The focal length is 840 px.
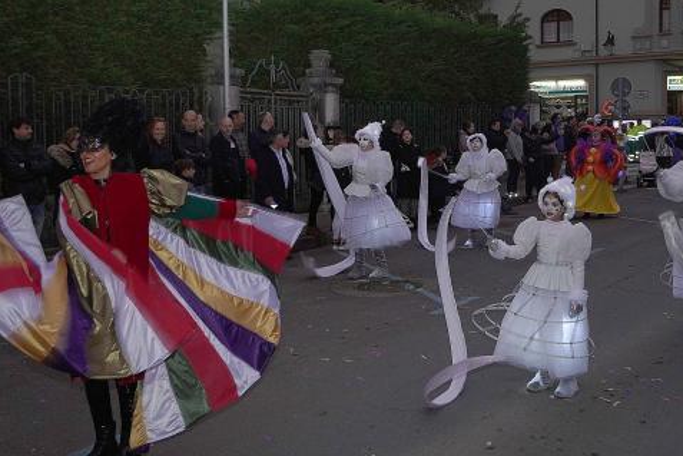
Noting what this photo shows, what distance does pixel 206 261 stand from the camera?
16.2 feet

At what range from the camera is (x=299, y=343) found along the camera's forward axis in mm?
7177

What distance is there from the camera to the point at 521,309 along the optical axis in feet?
18.7

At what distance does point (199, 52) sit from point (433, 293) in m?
8.12

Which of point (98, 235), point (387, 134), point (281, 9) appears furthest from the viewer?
point (281, 9)

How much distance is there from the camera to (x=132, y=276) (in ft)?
14.7

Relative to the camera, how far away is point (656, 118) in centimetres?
3663

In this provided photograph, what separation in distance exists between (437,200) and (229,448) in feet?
32.9

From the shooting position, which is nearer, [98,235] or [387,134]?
[98,235]

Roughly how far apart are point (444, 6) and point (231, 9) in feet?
52.1

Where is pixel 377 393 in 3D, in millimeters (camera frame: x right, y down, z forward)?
(250, 1132, 5842)

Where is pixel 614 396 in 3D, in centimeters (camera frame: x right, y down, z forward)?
(186, 114, 570)

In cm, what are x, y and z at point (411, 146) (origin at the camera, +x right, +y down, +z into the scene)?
(122, -141, 1450)

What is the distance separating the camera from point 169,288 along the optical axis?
15.5 feet

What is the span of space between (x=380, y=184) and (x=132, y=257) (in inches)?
221

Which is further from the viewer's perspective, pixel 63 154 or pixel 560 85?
pixel 560 85

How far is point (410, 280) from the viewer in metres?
9.87

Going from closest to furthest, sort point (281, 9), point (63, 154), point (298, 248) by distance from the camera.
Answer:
point (63, 154) → point (298, 248) → point (281, 9)

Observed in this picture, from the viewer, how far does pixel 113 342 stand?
14.2 ft

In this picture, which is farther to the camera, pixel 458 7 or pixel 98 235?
pixel 458 7

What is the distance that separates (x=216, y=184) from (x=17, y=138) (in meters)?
3.24

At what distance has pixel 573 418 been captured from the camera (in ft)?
17.5

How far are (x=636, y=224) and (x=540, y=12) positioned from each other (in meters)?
26.3
